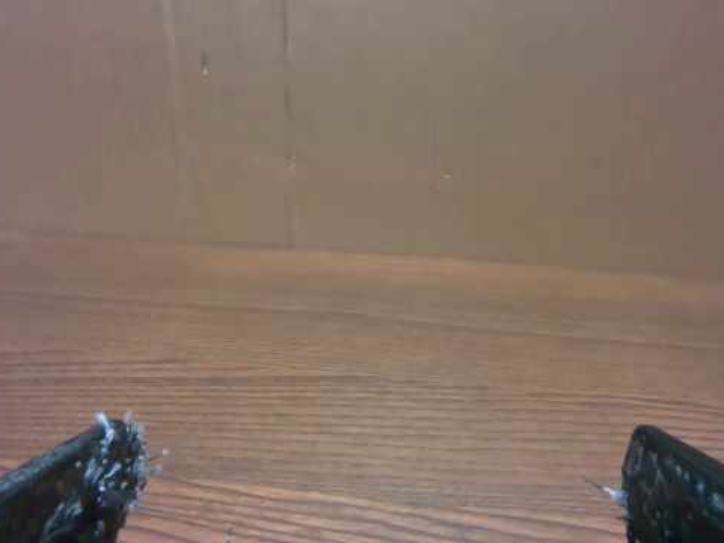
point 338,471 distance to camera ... 0.321m
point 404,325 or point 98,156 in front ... point 404,325
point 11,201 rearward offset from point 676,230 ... 0.121m
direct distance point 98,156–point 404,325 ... 0.460m
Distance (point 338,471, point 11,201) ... 0.636m
